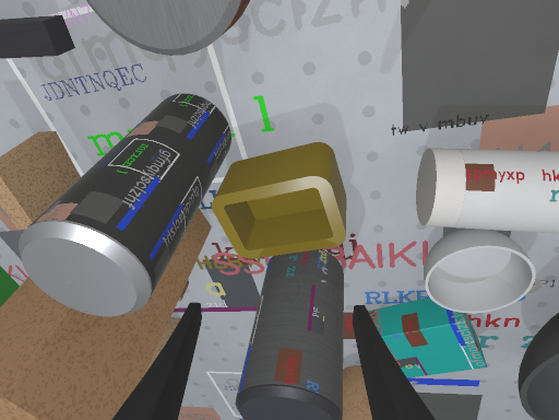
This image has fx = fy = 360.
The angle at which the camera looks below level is 51 deg.
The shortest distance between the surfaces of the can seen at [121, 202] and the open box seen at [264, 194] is 0.8 centimetres.
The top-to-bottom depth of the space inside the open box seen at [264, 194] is 3.3 centimetres.
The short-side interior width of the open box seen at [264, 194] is 4.0 centimetres.
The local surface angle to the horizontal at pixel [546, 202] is 20 deg.
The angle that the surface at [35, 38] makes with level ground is 0 deg.
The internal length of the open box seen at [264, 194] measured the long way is 6.2 centimetres.
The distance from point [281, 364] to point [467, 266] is 16.6 centimetres.
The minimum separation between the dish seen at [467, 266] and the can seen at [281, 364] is 6.0 centimetres.
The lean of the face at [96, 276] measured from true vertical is 90 deg.
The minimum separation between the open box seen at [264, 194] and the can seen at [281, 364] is 2.7 centimetres.
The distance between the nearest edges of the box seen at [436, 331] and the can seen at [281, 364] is 3.9 centimetres.
